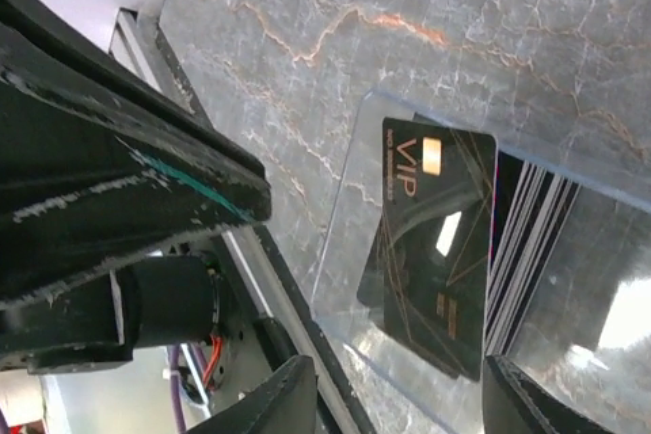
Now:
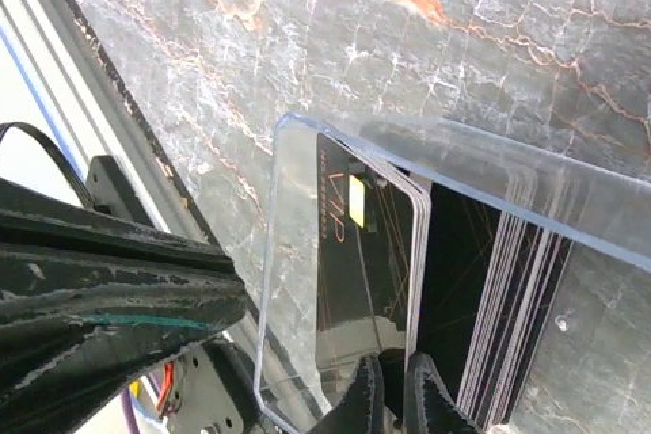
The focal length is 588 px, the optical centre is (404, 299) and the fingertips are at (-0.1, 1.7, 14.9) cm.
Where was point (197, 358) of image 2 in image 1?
[243, 332]
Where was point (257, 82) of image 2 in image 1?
[312, 103]
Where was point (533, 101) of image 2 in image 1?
[503, 90]
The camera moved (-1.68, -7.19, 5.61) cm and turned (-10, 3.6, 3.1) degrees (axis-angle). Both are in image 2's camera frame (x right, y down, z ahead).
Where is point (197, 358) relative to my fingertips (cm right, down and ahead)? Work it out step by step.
Same point in image 1: (243, 332)
Lens distortion: small
Corrected for the turn = (243, 332) rotated by (10, -3.6, -3.1) degrees = (201, 239)
Disparity in y = 239 - 358 = -119 px
Pixels from centre = 239 - 299 = -60 px
Depth = (focal length · move down - pixels from centre · move ahead) / disparity = (588 · (-7.19) - (-60) · 5.61) / (-119) = (-4227.72 - (-336.6)) / (-119) = -3891.12 / (-119) = 32.7 cm
Right of the camera = (x - centre x) · depth / focal length = (197 - 404) · 32.7 / 588 = -11.5 cm
Down from the camera = (y - centre y) · depth / focal length = (358 - 299) · 32.7 / 588 = 3.3 cm
Offset = (right, down, depth) - fingertips = (-11.5, 3.3, 32.7) - (-0.1, 1.7, 14.9) = (-11.4, 1.6, 17.8) cm
Between the fingers? no
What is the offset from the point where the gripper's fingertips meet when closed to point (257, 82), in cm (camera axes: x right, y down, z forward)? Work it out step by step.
Same point in image 1: (312, 103)
Lens distortion: small
Corrected for the turn = (312, 103) rotated by (10, -3.6, -3.1) degrees = (250, -16)
Disparity in y = -16 - 82 = -98 px
Pixels from centre = -16 - 299 = -315 px
Depth = (focal length · move down - pixels from centre · move ahead) / disparity = (588 · (-7.19) - (-315) · 5.61) / (-98) = (-4227.72 - (-1767.15)) / (-98) = -2460.57 / (-98) = 25.1 cm
Right of the camera = (x - centre x) · depth / focal length = (257 - 404) · 25.1 / 588 = -6.3 cm
Down from the camera = (y - centre y) · depth / focal length = (82 - 299) · 25.1 / 588 = -9.3 cm
Offset = (right, down, depth) - fingertips = (-6.3, -9.3, 25.1) - (-0.1, 1.7, 14.9) = (-6.2, -11.0, 10.2) cm
Between the fingers? no
